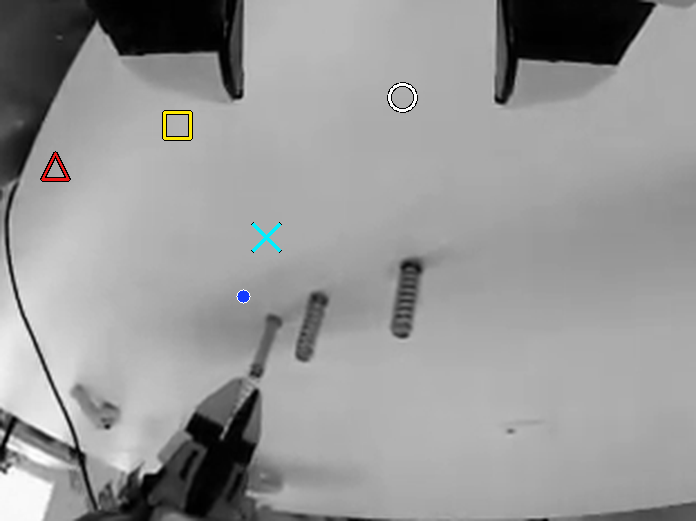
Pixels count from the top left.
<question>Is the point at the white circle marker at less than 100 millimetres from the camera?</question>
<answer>No.</answer>
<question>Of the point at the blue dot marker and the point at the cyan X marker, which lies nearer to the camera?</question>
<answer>point at the cyan X marker</answer>
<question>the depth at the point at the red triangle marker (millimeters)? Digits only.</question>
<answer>325</answer>
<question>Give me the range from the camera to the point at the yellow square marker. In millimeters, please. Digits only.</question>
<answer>279</answer>
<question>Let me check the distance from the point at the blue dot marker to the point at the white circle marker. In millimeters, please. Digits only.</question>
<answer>250</answer>
